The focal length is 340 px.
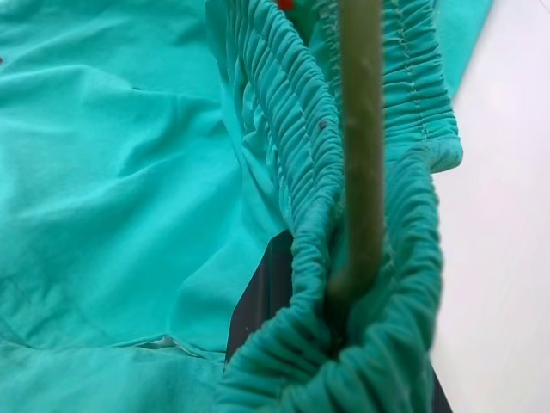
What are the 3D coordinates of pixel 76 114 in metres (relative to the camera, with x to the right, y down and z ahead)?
(-0.089, -0.042, 0.151)

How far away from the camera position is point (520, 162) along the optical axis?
0.193 m

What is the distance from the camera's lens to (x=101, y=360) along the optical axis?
113 millimetres

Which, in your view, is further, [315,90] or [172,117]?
[172,117]

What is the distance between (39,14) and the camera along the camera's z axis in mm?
166

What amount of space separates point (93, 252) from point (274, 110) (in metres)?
0.091

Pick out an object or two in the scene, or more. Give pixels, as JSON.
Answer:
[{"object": "hanger wire", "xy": [361, 146]}, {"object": "gathered elastic", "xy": [361, 345]}]

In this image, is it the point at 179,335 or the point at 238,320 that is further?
the point at 179,335

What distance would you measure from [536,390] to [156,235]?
0.590 feet

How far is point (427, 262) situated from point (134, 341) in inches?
3.91

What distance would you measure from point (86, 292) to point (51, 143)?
0.223 feet

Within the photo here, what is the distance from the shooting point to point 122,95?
6.05 inches

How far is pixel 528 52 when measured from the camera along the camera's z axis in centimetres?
22.1

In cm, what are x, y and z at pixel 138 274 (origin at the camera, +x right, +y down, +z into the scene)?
(-4.9, 2.4, 12.3)

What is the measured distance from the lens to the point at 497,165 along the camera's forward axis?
189 mm

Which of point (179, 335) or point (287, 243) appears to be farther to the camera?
point (179, 335)

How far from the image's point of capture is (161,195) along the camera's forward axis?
136 mm

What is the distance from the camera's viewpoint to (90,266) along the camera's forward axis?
0.127 metres
